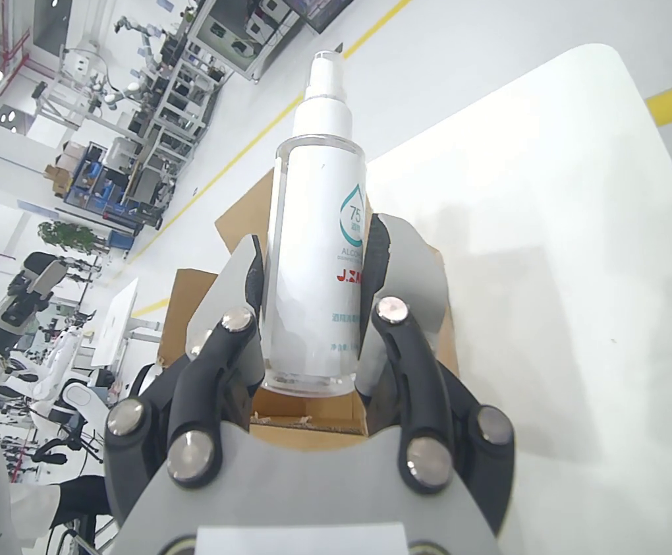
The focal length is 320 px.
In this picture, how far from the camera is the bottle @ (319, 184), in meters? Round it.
It's about 0.11 m away.
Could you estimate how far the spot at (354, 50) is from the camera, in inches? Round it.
I'd estimate 81 in.
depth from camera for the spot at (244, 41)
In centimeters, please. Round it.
The depth is 305 cm.
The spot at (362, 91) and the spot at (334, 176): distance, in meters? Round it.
Straight line: 2.06 m.
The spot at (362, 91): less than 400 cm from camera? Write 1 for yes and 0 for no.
1
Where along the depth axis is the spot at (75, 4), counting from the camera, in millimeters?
It's 4458 mm away.
